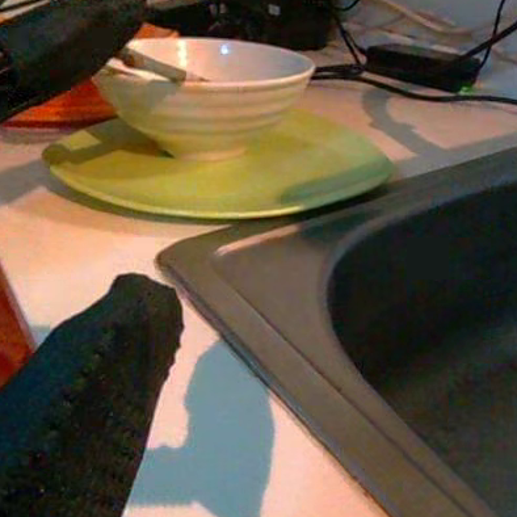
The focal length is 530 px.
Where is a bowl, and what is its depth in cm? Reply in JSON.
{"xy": [204, 89], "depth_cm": 30.3}
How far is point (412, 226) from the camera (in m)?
0.350
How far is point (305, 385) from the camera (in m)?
0.202
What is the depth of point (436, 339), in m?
0.417
